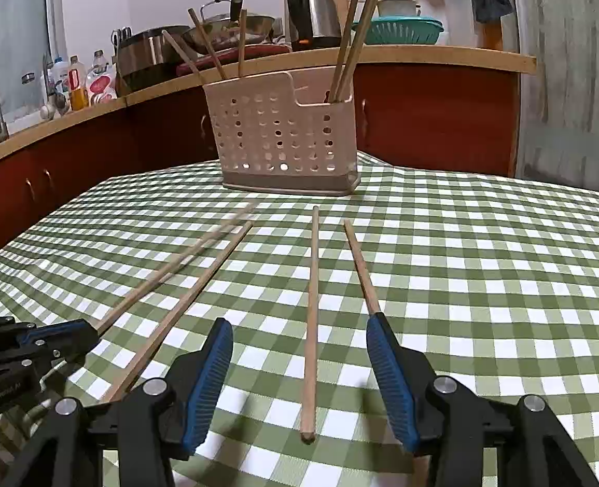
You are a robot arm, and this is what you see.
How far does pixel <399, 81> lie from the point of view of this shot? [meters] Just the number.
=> 0.576
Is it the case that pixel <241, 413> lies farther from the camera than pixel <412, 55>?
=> no
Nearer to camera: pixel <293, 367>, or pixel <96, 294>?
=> pixel <293, 367>
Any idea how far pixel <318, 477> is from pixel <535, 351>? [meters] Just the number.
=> 0.140
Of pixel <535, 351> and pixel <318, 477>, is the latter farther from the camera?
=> no
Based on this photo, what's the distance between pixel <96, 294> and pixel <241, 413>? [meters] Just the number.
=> 0.186
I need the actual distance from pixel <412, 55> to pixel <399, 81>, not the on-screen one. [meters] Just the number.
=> 0.068
